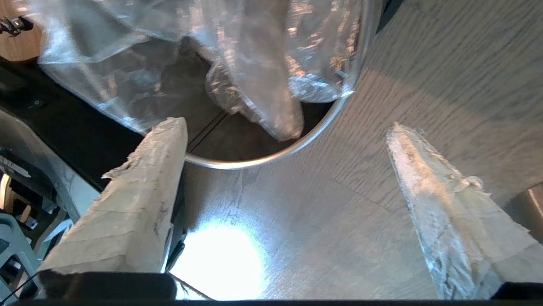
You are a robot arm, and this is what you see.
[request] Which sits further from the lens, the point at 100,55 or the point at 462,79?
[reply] point at 462,79
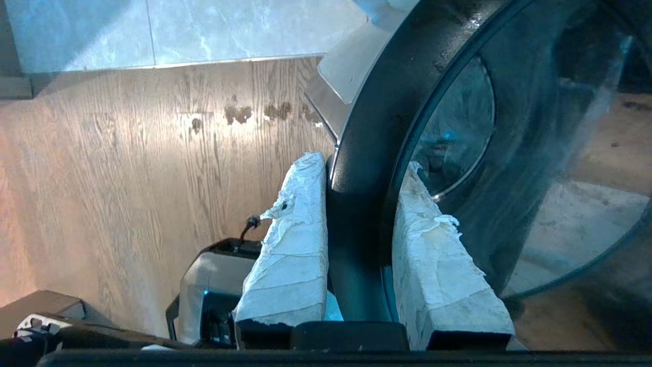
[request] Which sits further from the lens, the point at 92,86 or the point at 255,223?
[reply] point at 92,86
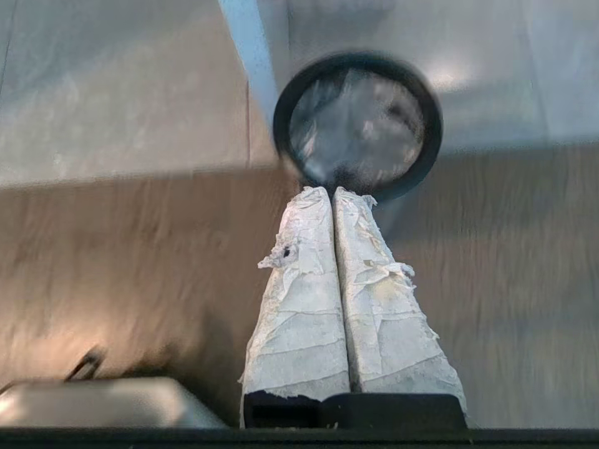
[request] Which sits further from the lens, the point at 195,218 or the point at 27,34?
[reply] point at 27,34
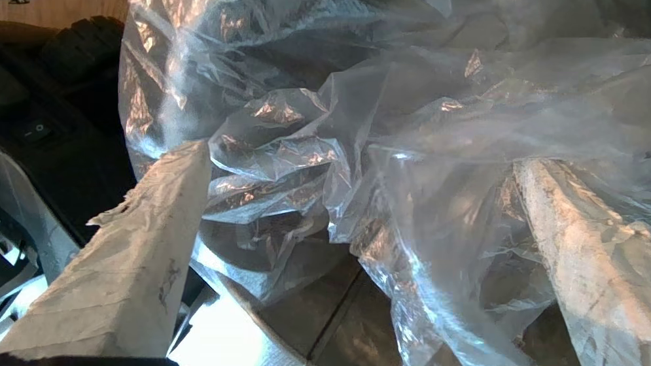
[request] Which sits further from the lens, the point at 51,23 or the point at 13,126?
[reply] point at 51,23
